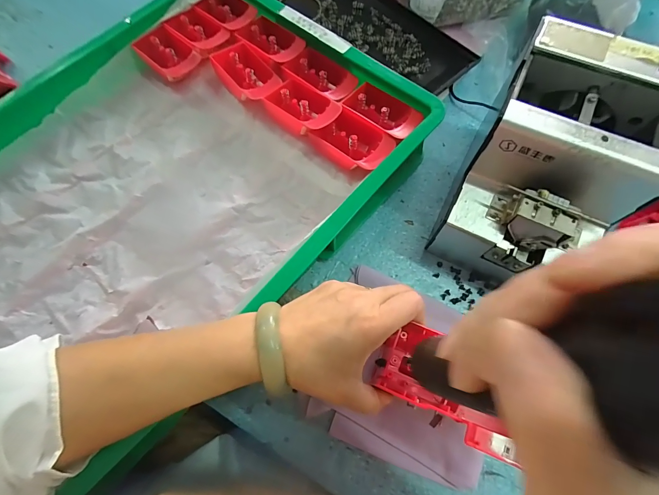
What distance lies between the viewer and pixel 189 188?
0.338m

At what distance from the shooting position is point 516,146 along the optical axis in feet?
0.810

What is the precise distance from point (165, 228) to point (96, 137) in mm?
158

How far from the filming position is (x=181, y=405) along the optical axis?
8.21 inches

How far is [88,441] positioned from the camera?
0.662 feet

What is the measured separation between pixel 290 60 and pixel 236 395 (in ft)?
1.184

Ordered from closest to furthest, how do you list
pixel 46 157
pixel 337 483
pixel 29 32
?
pixel 337 483
pixel 46 157
pixel 29 32

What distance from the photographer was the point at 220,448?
0.357 metres

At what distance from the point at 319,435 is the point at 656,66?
0.404 metres

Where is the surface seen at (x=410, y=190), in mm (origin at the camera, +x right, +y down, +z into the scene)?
(96, -67, 377)

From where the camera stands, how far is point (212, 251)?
1.026 feet

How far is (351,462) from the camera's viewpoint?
0.281 meters

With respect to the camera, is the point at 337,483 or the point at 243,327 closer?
the point at 243,327

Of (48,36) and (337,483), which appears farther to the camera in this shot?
(48,36)

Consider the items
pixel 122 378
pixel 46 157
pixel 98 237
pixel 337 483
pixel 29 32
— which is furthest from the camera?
pixel 29 32

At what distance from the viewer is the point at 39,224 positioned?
336 millimetres

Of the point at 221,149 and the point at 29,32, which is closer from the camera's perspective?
the point at 221,149

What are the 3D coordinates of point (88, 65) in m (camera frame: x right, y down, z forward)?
(-0.279, -0.210, 0.372)

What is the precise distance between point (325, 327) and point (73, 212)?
307 millimetres

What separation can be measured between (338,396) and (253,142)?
0.913ft

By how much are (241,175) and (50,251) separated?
0.204m

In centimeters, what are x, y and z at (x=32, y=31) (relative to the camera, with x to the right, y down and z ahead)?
(-44.2, -32.1, 47.9)

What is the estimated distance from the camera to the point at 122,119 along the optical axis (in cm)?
37.3
